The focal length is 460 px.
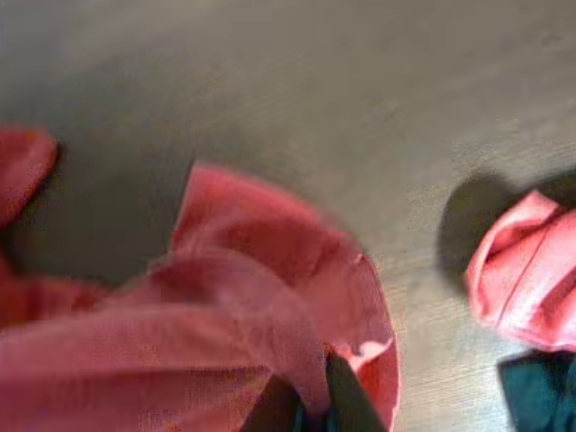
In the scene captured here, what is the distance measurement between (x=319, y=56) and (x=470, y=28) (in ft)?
0.388

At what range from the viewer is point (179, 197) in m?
0.392

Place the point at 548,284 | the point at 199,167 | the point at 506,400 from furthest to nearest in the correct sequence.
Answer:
the point at 199,167 > the point at 506,400 > the point at 548,284

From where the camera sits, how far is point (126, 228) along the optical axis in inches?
15.89

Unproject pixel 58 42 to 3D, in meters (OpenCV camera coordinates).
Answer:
(-0.210, -0.159, 0.424)

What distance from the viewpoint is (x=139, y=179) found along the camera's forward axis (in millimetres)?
402

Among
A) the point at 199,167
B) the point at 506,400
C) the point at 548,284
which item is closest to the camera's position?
the point at 548,284

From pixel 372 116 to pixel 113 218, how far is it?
23.9 cm

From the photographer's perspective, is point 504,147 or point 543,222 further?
point 504,147

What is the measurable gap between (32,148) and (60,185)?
39mm

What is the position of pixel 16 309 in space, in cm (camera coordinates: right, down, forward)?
(-23.6, 8.1, 40.6)

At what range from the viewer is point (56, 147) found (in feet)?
1.378

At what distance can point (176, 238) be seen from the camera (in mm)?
385

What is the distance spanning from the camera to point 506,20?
331 millimetres

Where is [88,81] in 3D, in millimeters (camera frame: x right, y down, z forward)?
(-178, -121, 415)

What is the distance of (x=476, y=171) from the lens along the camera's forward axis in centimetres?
33.5

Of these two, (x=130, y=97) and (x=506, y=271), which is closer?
(x=506, y=271)

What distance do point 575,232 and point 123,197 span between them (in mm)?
353

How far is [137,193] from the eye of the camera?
40.2 cm

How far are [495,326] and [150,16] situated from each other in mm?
377

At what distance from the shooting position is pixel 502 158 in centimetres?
33.1

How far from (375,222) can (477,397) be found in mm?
151

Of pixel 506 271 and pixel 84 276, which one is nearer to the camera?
pixel 506 271
